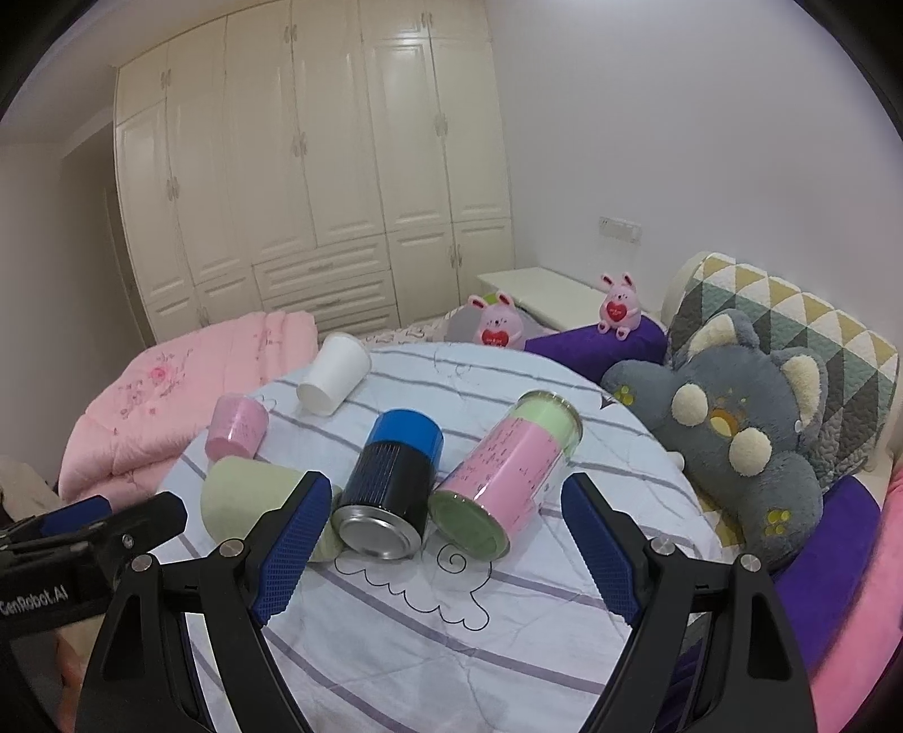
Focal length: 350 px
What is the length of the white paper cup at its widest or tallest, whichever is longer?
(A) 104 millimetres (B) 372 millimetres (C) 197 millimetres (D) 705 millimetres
(A) 104 millimetres
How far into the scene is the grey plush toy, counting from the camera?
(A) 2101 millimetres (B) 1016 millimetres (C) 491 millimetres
(C) 491 millimetres
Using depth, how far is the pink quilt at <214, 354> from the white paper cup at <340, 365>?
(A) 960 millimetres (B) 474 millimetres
(A) 960 millimetres
